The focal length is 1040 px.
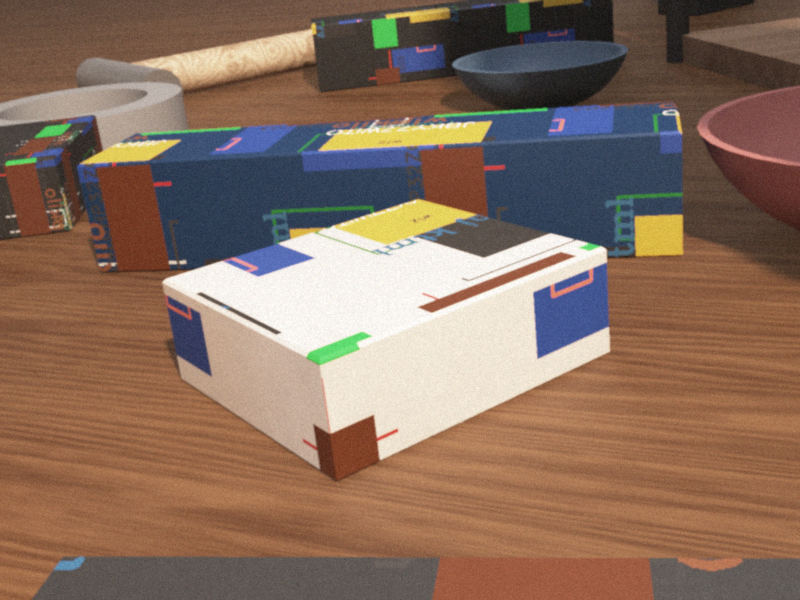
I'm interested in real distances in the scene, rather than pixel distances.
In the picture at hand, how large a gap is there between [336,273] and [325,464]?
0.051 metres

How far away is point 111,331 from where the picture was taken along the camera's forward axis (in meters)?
0.300

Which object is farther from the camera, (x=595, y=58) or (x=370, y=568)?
(x=595, y=58)

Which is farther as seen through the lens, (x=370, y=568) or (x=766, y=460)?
(x=766, y=460)

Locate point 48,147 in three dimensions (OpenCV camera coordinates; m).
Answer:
(-0.138, -0.060, 0.410)

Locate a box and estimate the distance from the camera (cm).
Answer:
[387,328], 20.9 cm

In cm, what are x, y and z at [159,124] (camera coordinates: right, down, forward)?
(-11.9, -8.7, 51.7)

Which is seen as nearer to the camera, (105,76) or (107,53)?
(105,76)

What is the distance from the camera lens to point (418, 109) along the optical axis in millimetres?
553

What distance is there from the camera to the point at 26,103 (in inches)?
22.04

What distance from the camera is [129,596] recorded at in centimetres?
12.5

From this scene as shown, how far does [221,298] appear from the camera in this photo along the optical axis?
236mm

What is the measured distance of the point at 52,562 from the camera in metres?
0.193

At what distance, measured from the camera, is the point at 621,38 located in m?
0.707

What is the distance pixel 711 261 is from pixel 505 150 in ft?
0.222

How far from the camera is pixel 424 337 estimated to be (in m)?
0.214

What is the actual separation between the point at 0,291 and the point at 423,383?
0.188 meters

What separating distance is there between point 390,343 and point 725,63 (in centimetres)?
40.5
